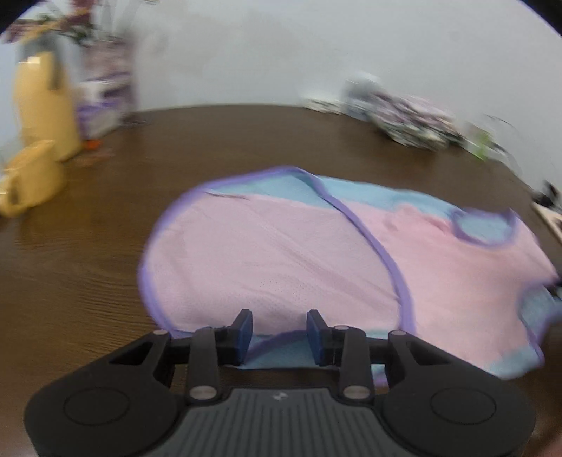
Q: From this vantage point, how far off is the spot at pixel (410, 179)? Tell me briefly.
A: 0.379 meters.
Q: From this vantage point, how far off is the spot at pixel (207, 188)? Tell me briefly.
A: 0.301 meters.
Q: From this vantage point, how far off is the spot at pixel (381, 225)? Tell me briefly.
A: 0.278 meters.
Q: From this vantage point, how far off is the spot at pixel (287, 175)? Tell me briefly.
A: 0.327 meters.
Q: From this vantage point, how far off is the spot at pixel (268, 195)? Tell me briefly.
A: 0.298 meters.
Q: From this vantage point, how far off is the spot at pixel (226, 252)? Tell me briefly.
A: 0.231 meters.
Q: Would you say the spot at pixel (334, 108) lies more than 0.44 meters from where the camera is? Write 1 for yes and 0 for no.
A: 1
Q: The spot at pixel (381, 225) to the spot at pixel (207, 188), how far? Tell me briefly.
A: Around 0.210 meters, point to point.
